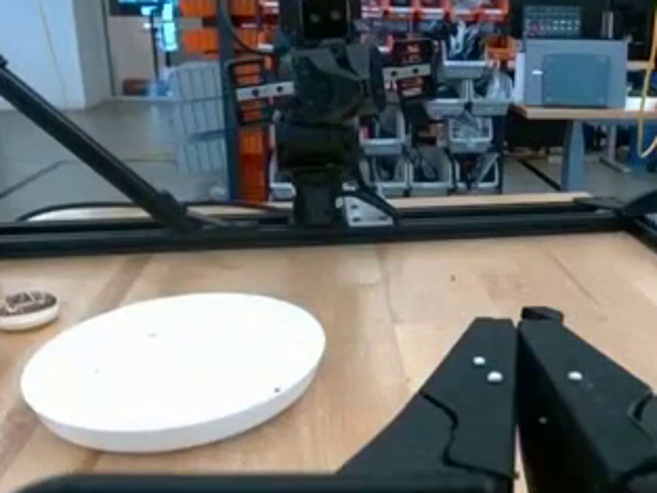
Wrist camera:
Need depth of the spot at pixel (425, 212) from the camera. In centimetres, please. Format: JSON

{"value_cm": 80}

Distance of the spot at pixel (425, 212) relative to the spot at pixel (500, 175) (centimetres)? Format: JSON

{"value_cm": 143}

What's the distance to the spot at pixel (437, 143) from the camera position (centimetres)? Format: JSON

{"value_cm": 211}

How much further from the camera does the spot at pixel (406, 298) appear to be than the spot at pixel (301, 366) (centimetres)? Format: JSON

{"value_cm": 14}

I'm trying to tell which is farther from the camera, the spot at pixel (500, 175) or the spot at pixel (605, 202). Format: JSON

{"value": "spot at pixel (500, 175)"}

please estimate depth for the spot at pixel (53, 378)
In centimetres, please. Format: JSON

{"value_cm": 48}

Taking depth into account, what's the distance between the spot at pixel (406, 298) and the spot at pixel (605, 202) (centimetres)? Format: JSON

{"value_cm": 33}

